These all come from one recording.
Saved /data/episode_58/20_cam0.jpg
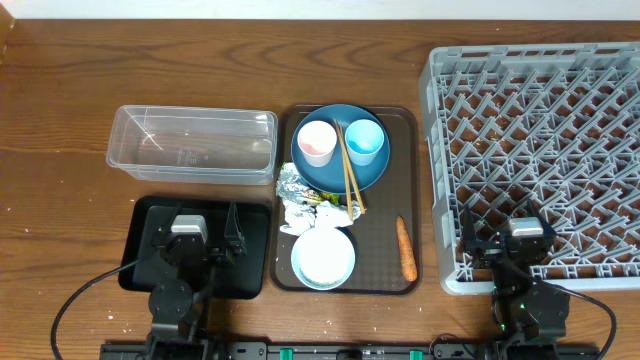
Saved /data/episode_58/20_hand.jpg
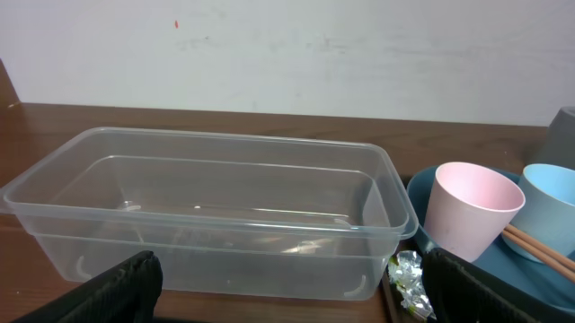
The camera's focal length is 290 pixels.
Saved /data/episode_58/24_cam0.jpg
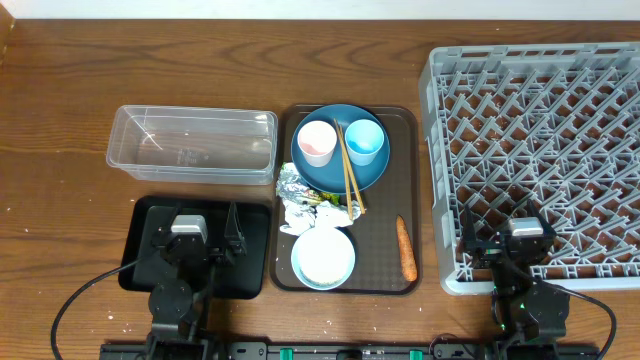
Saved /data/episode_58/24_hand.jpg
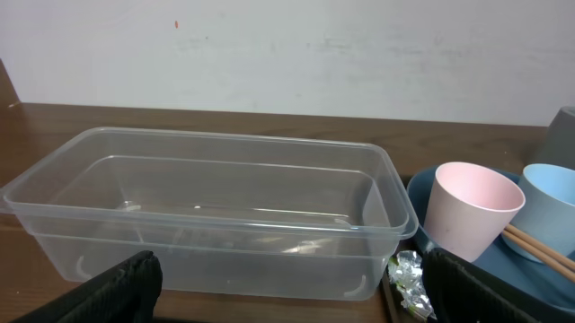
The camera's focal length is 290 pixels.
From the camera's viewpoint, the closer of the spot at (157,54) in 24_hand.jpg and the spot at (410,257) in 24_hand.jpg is the spot at (410,257) in 24_hand.jpg.
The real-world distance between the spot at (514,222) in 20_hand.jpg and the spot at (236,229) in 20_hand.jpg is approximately 29 cm.
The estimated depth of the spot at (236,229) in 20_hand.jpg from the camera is 20 cm.
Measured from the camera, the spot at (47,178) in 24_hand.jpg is 25 cm away.
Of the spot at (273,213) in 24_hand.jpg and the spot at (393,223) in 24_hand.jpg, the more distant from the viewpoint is the spot at (273,213) in 24_hand.jpg.
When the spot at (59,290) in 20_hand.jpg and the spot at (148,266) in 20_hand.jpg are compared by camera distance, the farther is the spot at (59,290) in 20_hand.jpg.
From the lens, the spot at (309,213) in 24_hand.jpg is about 36 cm away.
